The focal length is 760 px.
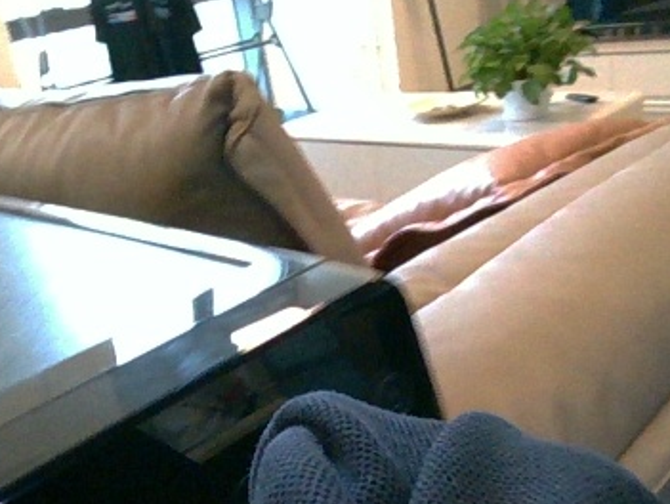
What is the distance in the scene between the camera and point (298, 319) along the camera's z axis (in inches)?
10.14

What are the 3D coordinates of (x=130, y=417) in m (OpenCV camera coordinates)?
(-0.058, 0.047, 0.212)

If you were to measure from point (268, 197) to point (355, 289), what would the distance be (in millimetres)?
400

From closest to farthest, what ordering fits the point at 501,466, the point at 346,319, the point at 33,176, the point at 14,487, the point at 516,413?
the point at 501,466
the point at 14,487
the point at 346,319
the point at 516,413
the point at 33,176

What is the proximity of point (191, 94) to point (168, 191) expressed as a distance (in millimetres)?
85

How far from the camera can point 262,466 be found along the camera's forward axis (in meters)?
0.080

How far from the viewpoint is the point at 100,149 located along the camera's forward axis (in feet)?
2.312

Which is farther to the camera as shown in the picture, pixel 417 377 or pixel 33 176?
pixel 33 176

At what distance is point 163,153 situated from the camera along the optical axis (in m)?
0.655

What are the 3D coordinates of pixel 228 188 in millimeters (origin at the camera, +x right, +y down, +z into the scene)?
(-91, -53, 655)

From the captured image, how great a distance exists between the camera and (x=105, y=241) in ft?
1.303

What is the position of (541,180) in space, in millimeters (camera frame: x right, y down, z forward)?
(253, -86, 961)

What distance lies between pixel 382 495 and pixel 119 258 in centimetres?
31.2

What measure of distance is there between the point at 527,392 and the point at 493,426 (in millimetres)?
410

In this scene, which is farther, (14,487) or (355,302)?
(355,302)

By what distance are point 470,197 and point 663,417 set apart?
1.709ft

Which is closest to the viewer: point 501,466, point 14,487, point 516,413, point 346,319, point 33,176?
point 501,466

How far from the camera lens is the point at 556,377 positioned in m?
0.490

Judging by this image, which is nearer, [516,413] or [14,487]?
[14,487]

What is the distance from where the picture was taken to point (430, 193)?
111.8 cm

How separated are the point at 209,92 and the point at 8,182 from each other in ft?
0.987

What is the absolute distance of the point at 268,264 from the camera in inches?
12.48

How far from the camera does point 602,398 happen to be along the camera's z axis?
49.6 cm
